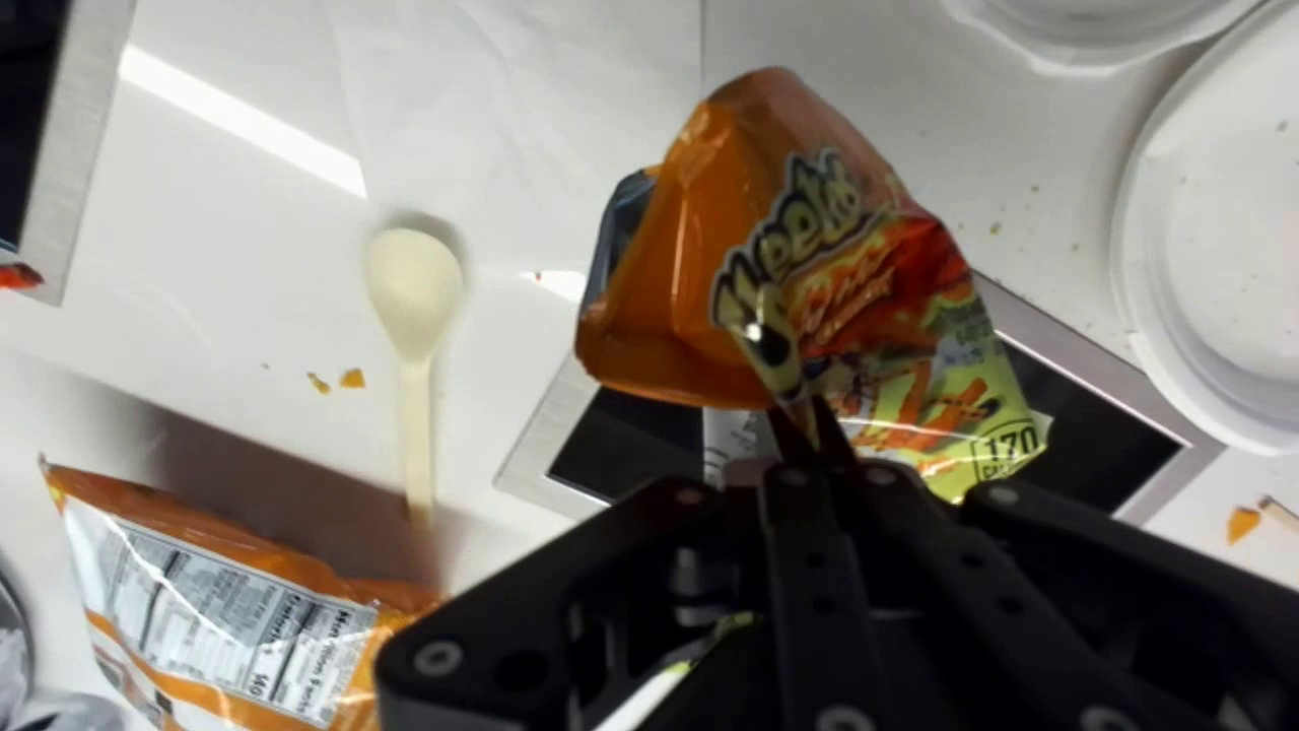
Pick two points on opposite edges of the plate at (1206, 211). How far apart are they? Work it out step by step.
Physical size ≈ 14.2 cm
Edges: (1205, 56), (1205, 429)
Size in the image = 429 − 56 = 373 px
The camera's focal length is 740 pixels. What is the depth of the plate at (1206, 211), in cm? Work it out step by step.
Depth = focal length × physical size / size in the image = 740 × 14.2 / 373 = 28.2 cm
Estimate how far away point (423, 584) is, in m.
0.361
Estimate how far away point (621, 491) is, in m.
0.341
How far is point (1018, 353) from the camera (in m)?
0.315
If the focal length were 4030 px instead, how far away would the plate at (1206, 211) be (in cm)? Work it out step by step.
Depth = focal length × physical size / size in the image = 4030 × 14.2 / 373 = 153.4 cm
